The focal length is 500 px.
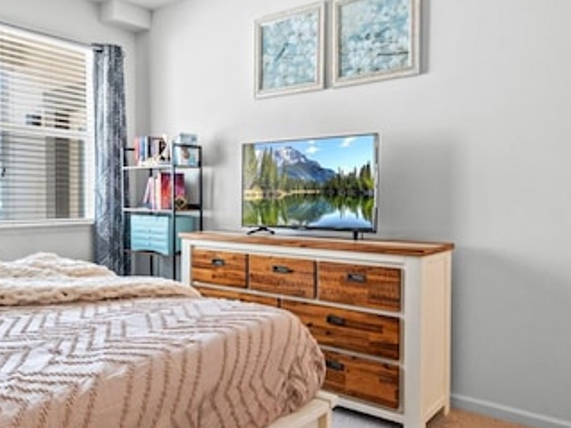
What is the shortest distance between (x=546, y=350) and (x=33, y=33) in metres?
3.74

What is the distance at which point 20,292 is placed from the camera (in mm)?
1628

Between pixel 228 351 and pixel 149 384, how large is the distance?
0.28 meters

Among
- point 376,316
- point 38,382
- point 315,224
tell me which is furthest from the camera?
point 315,224

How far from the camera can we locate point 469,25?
108 inches

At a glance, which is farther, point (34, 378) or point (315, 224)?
point (315, 224)

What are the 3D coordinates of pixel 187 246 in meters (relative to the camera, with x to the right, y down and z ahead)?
(-0.65, 0.20, 3.21)

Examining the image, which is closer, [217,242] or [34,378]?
[34,378]

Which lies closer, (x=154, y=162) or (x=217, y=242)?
(x=217, y=242)

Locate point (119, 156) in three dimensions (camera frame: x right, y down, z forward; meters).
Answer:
(-1.35, -0.46, 3.91)

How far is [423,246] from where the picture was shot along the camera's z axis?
8.37 ft

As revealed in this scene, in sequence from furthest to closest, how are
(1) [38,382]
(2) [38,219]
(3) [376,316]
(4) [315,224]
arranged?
(2) [38,219], (4) [315,224], (3) [376,316], (1) [38,382]

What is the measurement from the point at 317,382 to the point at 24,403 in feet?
3.29

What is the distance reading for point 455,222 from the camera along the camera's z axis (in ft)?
9.23

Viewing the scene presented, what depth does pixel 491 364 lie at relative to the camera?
9.00ft

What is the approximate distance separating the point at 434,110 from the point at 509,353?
1316mm

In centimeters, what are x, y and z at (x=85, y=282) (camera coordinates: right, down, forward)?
(-75, 25, 183)

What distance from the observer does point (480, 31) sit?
2.71 metres

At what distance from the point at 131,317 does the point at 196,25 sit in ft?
9.79

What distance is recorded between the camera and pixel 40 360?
1.10 meters

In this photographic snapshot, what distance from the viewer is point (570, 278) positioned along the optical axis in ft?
8.35

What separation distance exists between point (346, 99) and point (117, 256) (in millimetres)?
2165

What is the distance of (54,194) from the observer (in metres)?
3.69
